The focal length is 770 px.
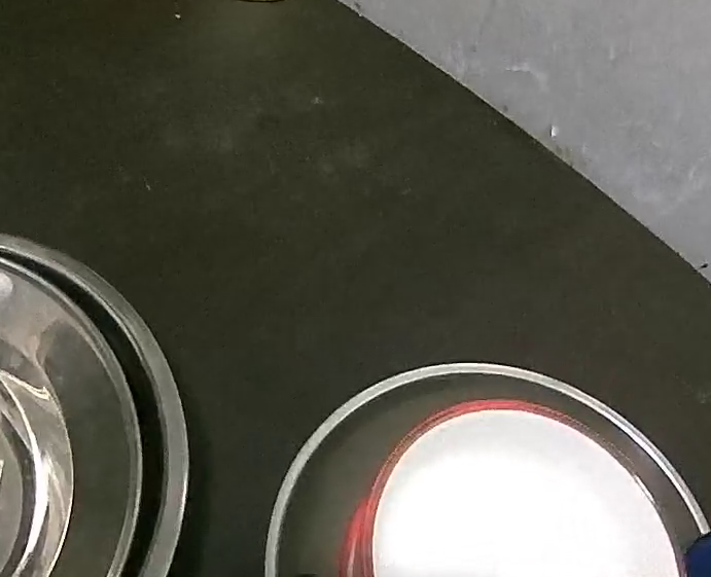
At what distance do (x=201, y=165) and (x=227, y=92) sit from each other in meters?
0.055

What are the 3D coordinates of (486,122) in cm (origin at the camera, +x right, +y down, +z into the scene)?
(6.5, -8.6, 38.6)

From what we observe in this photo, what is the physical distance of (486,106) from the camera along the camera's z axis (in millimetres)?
396

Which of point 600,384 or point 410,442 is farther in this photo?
point 600,384

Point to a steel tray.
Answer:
(293, 491)

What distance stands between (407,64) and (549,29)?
8.1cm

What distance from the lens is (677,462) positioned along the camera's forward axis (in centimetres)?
27.6

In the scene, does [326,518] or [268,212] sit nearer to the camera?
[326,518]

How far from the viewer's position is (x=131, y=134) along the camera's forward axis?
323mm

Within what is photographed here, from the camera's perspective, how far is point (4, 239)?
0.771ft

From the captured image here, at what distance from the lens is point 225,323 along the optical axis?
0.271m

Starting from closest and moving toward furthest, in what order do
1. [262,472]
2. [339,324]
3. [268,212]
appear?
[262,472], [339,324], [268,212]

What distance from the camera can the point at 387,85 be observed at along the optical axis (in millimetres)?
387

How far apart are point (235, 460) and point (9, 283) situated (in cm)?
9.2

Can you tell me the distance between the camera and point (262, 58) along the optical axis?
0.380m

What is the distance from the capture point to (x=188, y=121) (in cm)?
33.6

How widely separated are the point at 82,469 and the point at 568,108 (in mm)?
288

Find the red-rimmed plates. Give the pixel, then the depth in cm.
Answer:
(499, 532), 16.3 cm

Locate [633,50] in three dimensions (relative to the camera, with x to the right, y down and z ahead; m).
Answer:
(0.126, -0.115, 0.333)
